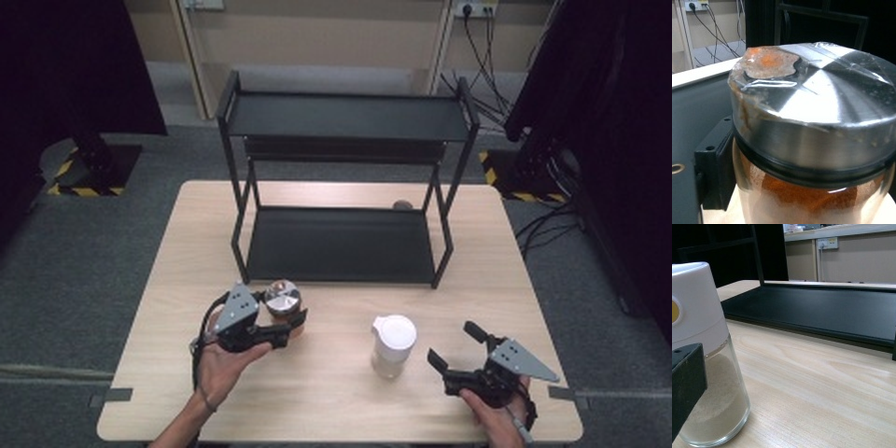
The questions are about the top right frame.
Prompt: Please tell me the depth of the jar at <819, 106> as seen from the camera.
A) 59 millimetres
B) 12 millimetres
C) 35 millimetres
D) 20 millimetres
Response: A) 59 millimetres

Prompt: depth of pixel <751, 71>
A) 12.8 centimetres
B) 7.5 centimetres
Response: B) 7.5 centimetres

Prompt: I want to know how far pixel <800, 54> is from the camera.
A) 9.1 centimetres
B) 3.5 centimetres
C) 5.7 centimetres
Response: A) 9.1 centimetres

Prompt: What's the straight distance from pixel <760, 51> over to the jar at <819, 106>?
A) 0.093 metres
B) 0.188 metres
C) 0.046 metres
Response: C) 0.046 metres

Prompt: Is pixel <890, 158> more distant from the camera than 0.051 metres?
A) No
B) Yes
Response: B) Yes

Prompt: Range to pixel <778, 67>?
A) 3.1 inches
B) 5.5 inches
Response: A) 3.1 inches

